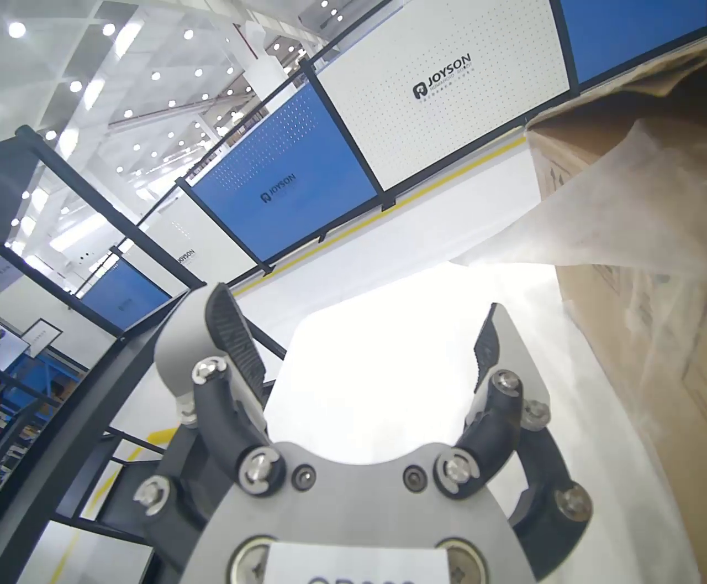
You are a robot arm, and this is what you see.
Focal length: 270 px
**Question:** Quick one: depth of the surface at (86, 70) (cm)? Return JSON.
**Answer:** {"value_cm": 294.2}

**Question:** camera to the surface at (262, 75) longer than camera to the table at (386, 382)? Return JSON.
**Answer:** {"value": true}

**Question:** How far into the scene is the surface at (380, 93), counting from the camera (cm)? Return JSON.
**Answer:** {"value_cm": 181.3}

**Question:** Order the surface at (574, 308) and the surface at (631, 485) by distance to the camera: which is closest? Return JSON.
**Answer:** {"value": "surface at (631, 485)"}

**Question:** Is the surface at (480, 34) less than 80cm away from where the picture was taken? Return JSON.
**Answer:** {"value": false}

